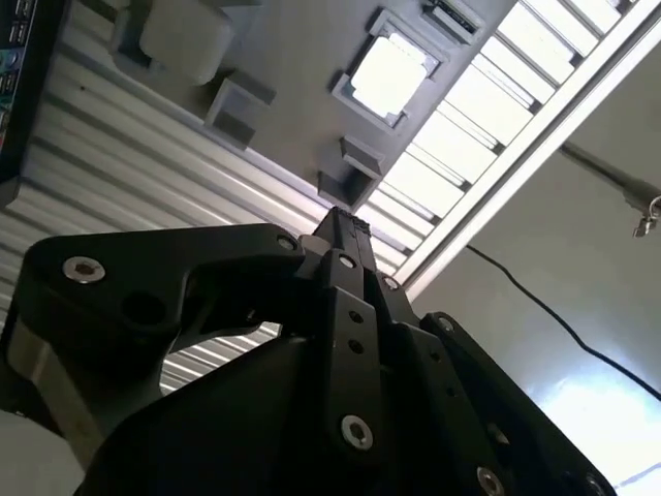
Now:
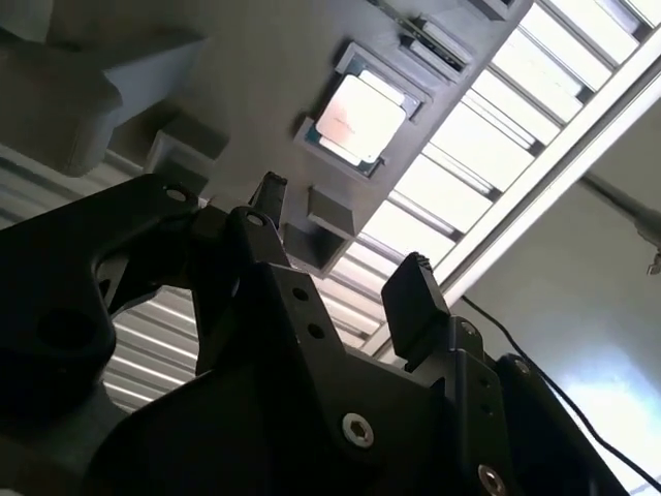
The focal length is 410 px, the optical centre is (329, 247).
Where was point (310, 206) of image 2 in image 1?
[343, 151]
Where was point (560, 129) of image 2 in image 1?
[555, 90]
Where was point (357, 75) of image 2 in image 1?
[388, 38]
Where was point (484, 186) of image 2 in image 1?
[490, 142]
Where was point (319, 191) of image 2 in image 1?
[349, 141]
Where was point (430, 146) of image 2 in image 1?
[444, 103]
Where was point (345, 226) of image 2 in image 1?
[374, 169]
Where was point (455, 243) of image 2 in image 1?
[464, 193]
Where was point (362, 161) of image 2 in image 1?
[388, 113]
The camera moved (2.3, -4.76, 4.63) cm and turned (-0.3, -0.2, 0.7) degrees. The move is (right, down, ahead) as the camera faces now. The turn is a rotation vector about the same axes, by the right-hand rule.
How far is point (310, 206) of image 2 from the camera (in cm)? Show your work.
In image 1: (343, 151)
Lens distortion: small
With the camera's turn undone = (343, 151) rotated by (0.3, 0.2, -0.7) degrees = (343, 149)
Disparity in y = 149 - 206 = -57 px
Pixels from centre = 149 - 247 = -98 px
Depth = (focal length × move down - pixels from centre × move ahead) / disparity = (410 × (-4.76) - (-98) × 4.63) / (-57) = (-1951.6 - (-453.74)) / (-57) = -1497.86 / (-57) = 26.3 cm
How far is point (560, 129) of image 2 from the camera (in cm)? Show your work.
In image 1: (555, 90)
Lens distortion: small
With the camera's turn undone = (555, 90) rotated by (0.3, 0.2, -0.7) degrees = (555, 84)
Disparity in y = 84 - 129 = -45 px
Pixels from centre = 84 - 247 = -163 px
Depth = (focal length × move down - pixels from centre × move ahead) / disparity = (410 × (-4.76) - (-163) × 4.63) / (-45) = (-1951.6 - (-754.69)) / (-45) = -1196.91 / (-45) = 26.6 cm
